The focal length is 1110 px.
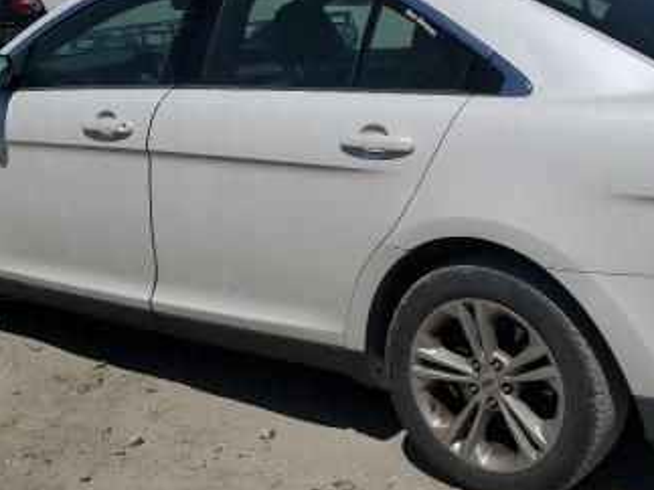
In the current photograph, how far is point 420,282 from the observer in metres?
3.17

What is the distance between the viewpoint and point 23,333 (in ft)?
16.2

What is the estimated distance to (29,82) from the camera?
4.35 meters

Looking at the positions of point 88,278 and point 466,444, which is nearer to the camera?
point 466,444

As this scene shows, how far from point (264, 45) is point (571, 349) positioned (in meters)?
1.50

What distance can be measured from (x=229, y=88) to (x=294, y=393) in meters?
1.19

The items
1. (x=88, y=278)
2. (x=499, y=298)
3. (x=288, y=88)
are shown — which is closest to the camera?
(x=499, y=298)

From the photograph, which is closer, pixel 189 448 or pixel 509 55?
pixel 509 55

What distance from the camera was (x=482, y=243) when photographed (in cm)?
305

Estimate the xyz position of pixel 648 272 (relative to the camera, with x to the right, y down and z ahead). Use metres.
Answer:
(0.81, 0.07, 2.71)

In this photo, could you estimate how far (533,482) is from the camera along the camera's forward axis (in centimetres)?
310

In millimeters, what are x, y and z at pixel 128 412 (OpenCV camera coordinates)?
(-705, 598, 4090)

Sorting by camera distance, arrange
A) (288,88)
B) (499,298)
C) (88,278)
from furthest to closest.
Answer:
(88,278), (288,88), (499,298)

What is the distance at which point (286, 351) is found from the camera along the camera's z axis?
361 centimetres

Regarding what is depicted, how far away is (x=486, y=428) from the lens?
3.23 metres

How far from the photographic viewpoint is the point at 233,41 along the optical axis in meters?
3.74

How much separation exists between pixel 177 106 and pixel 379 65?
77 centimetres

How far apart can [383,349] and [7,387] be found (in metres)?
1.69

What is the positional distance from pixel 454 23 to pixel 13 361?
96.0 inches

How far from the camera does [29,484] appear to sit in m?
3.60

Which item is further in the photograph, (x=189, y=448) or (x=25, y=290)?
(x=25, y=290)

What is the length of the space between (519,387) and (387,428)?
852 millimetres

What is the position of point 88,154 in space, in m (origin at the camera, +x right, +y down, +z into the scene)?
(-0.84, -0.32, 4.02)
